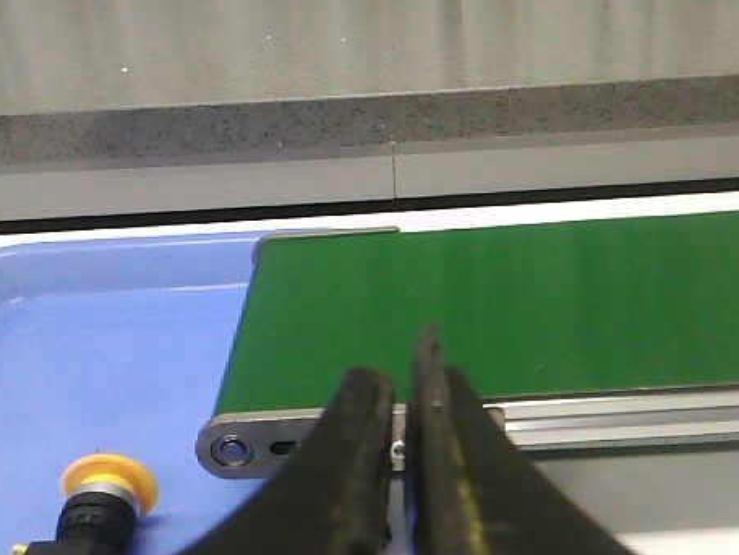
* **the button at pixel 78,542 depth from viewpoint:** 31.0 centimetres
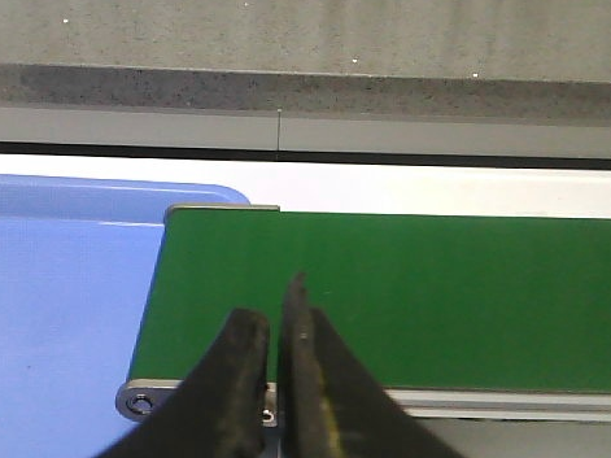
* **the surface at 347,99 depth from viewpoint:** 58.8 centimetres
